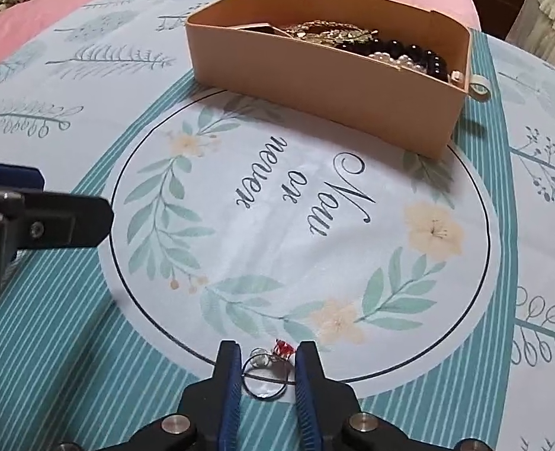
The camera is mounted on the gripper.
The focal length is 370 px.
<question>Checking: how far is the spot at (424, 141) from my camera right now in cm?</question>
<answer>Roughly 18.8 cm.</answer>
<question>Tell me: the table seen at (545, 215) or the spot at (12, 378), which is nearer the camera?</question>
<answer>The spot at (12, 378).</answer>
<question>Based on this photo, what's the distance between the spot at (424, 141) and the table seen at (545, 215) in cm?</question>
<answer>Roughly 8.7 cm.</answer>
